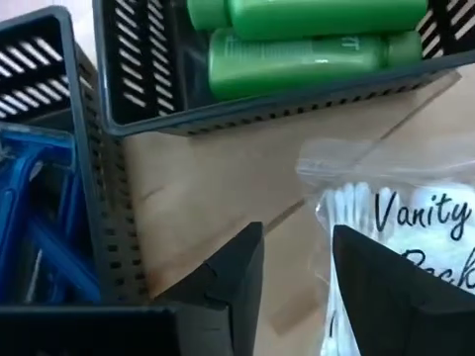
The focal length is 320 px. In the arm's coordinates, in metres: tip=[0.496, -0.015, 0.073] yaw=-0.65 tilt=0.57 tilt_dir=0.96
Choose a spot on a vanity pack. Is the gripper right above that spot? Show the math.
Vanity pack: pixel (416, 242)
Going straight down, the gripper lands at: (293, 241)
Offset right in the picture: about 0.048 m
Offset up in the picture: about -0.001 m
Picture right, in the arm's axes = (cos(yaw), sin(yaw)) = (cos(-0.65), sin(-0.65)) = (0.796, -0.605)
Picture up, in the arm's axes = (-sin(yaw), cos(yaw)) = (0.605, 0.796)
Move = offset right * picture right + offset up * picture up = 0.048 * (0.796, -0.605) + (-0.001) * (0.605, 0.796) = (0.038, -0.030) m
New position = tip + move = (0.496, -0.015) + (0.038, -0.030) = (0.534, -0.045) m
Length of the move = sqrt(0.038^2 + (-0.030)^2) = 0.048 m
Lined up (within 0.02 m)? 0.048 >= 0.02, so no
